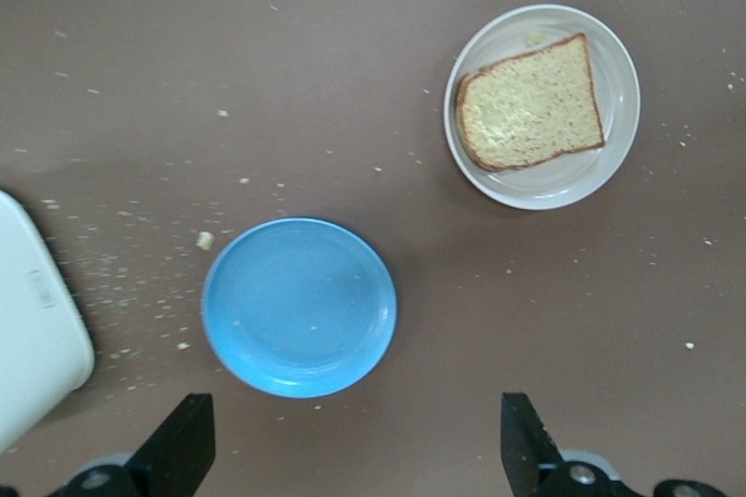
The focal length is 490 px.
Assume the gripper stays where it is. Does the blue plate at pixel (301, 301) need to move right to align with it?
(A) No
(B) Yes
Answer: B
Looking at this photo, which direction (right or left) should the gripper shift to line up with the bread slice?
(A) left
(B) right
Answer: B
Image question: is the bread slice up or down from the blue plate at pixel (301, 301)?
(A) up
(B) down
Answer: A
moving the gripper 600 millimeters forward: do the fingertips end up past the blue plate at pixel (301, 301)?
(A) Yes
(B) No
Answer: A
Would a 150 millimeters advance along the gripper axis move the fingertips beyond the level of the bread slice?
(A) Yes
(B) No
Answer: B
